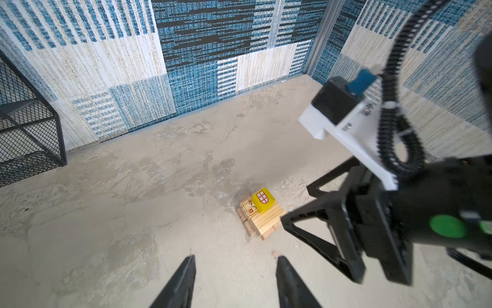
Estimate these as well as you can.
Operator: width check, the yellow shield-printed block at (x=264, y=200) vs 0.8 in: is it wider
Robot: Yep.
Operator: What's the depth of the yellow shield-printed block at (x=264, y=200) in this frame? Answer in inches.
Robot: 11.6 in.
